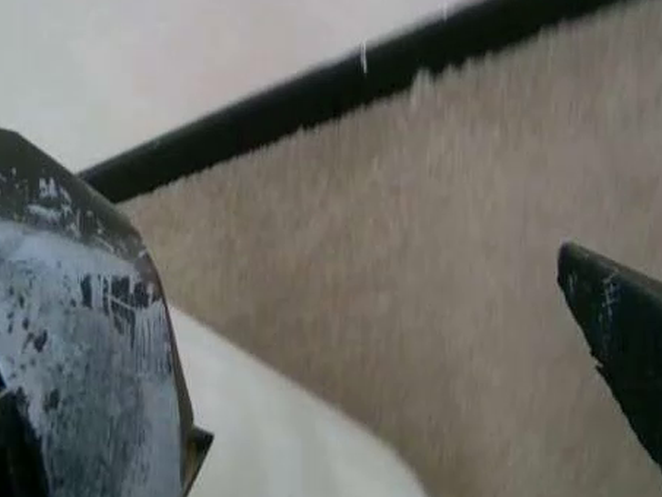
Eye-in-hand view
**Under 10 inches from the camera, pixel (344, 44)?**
No.

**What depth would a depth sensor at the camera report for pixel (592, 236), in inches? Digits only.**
14.7

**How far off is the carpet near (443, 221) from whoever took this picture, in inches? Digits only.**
16.6

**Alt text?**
Worn dark gripper fingers over a beige, carpet-like surface beside a curved white object.

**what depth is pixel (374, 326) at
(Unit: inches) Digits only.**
16.0

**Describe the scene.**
A tilted, slightly blurry view shows a beige, carpet-like surface with a dark strip running along its upper edge and a pale surface beyond. A smooth white object with a curved edge is at the bottom. Two dark gripper fingers come in from the sides, the left one worn and smeared with whitish marks.

